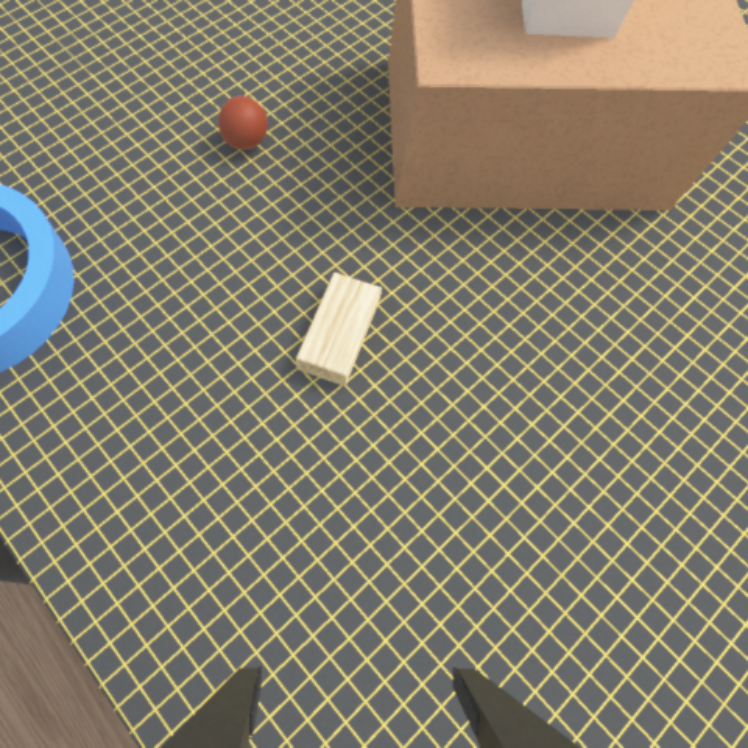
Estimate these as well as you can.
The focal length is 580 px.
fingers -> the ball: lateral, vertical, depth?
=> Roughly 4.7 cm left, 19.7 cm up and 18.5 cm forward.
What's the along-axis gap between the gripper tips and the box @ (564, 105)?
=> About 12.7 cm along the axis.
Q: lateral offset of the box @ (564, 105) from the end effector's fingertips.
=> 9.9 cm right.
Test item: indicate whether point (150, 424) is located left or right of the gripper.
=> Point (150, 424)? left.
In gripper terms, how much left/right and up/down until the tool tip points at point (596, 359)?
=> Move 12.7 cm right and 7.2 cm up.
